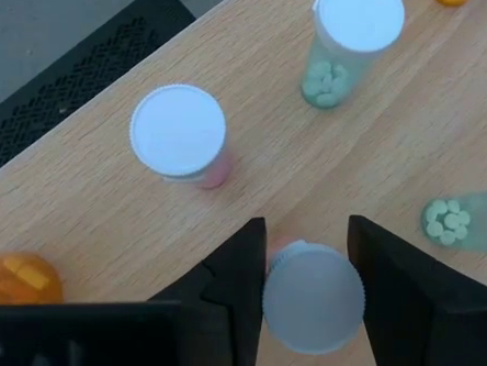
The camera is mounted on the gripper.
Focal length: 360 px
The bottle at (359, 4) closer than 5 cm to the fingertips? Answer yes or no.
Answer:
no
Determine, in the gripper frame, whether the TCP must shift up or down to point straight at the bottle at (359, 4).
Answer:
up
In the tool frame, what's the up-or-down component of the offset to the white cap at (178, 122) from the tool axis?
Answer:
up 3.5 cm
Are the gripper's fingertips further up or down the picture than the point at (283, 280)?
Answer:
up
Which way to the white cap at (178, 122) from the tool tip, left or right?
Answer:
left
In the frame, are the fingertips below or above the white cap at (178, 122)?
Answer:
below
